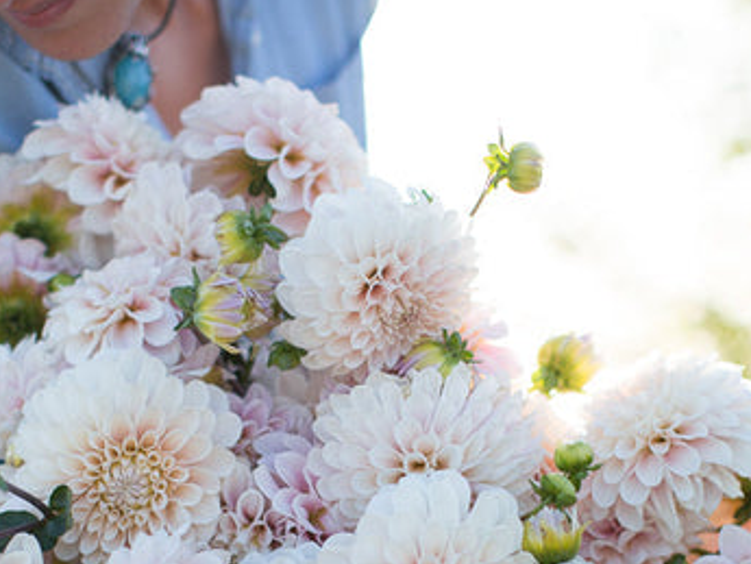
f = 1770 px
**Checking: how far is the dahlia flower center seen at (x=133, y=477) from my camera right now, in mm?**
752 mm

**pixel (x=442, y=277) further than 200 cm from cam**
no

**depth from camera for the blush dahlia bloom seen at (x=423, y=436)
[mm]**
765 mm

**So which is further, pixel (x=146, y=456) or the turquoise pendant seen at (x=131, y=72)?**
the turquoise pendant seen at (x=131, y=72)

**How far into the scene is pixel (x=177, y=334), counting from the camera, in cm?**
81.0 cm

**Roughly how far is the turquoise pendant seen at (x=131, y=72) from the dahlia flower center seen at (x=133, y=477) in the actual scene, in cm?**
36.2 cm

